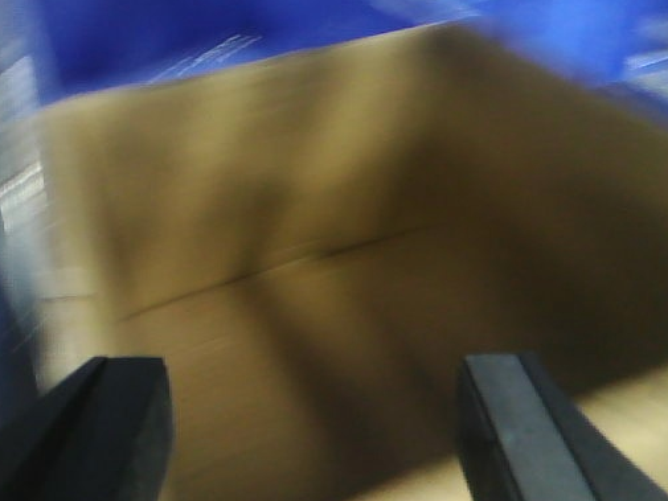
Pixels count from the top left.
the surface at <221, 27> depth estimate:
922 mm.
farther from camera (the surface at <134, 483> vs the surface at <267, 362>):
The surface at <267, 362>.
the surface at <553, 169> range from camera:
461 mm.
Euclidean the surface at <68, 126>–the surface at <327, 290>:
252 mm.
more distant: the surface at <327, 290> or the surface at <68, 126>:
The surface at <327, 290>.
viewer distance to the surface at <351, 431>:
448 mm.
